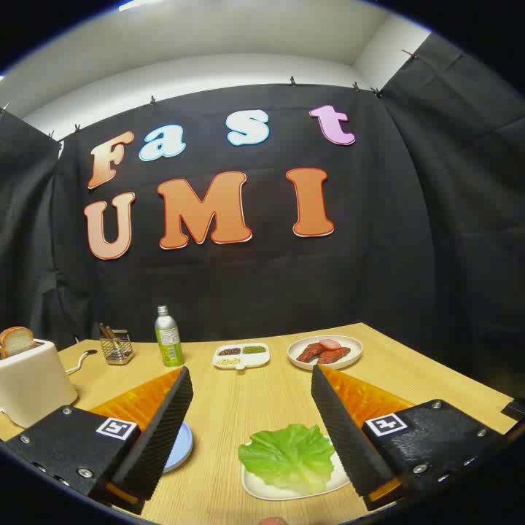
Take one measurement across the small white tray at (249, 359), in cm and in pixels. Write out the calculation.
True size ~ 16.1 cm
Edge pixels: (212, 360), (269, 353)
Size in pixels = sqrt((269 - 212)**2 + (360 - 353)**2) = 57 px
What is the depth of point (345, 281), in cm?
85.9
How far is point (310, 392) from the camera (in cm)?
42.8
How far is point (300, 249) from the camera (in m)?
0.865
